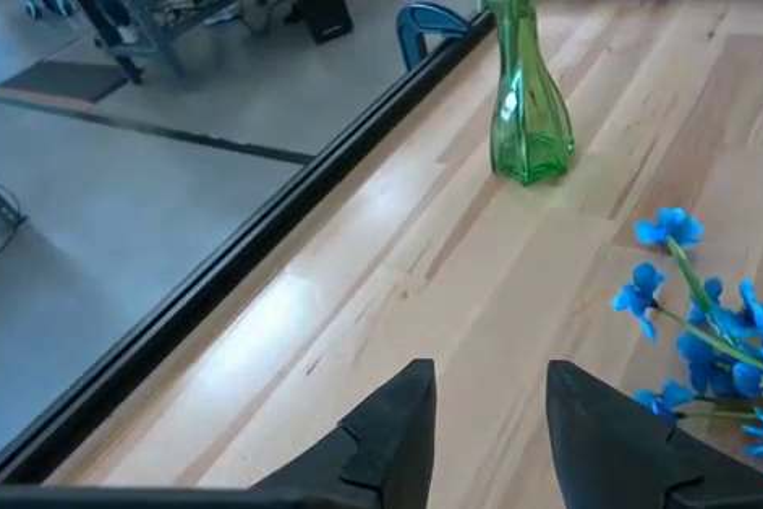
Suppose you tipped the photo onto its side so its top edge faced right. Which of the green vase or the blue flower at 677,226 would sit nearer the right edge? The green vase
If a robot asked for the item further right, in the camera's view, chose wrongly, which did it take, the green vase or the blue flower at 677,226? The green vase
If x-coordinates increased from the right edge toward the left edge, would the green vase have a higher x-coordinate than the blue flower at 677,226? Yes
